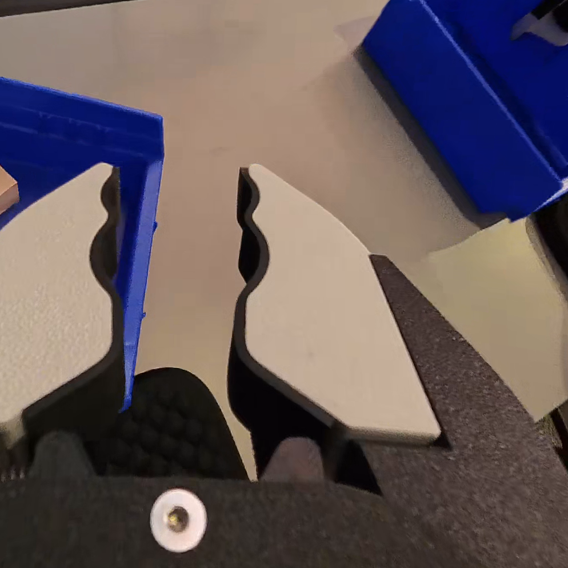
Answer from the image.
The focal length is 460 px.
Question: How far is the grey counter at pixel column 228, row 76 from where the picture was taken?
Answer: That's 490 mm.

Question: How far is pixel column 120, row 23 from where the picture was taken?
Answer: That's 444 mm.

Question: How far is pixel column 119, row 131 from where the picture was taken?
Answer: That's 336 mm.

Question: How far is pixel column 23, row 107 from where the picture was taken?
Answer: That's 302 mm.

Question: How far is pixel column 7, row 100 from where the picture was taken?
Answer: That's 294 mm.

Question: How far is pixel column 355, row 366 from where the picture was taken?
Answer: That's 79 mm.

